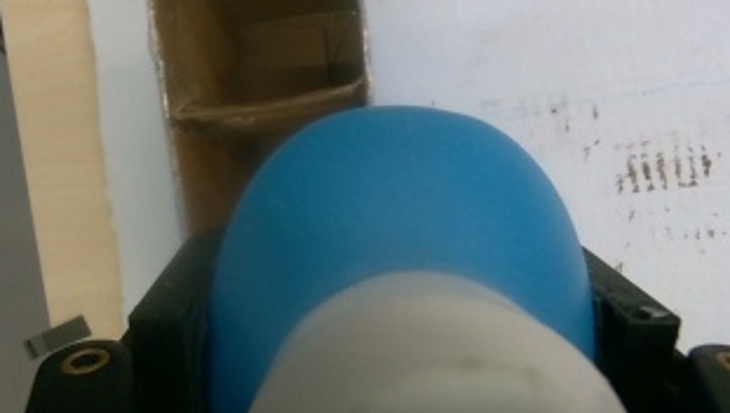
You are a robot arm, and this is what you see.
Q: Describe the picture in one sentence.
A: A wrist or gripper camera looks down past a large rounded blue and whitish object between black gripper parts, with an open brown cardboard container and a white marked surface behind it.
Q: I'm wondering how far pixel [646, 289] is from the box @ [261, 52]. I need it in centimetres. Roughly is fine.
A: They're about 36 cm apart.
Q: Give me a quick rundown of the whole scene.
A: A smooth, rounded object in blue and off-white fills the lower middle of the view, with black gripper parts on both sides. Behind it is an open brown cardboard container on a whitish surface with dark marks on the right. A strip of light wood-coloured surface runs down the left side.
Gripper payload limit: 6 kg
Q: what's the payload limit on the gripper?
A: 6 kg
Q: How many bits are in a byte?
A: 8 bits
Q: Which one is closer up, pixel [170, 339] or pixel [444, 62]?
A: I'd say pixel [170, 339].
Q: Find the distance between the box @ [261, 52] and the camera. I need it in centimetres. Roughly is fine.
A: Approximately 41 cm.
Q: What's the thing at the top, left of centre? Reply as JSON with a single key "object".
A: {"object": "open brown cardboard box"}
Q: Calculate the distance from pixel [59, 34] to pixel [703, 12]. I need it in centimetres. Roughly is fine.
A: I'd say 52 cm.
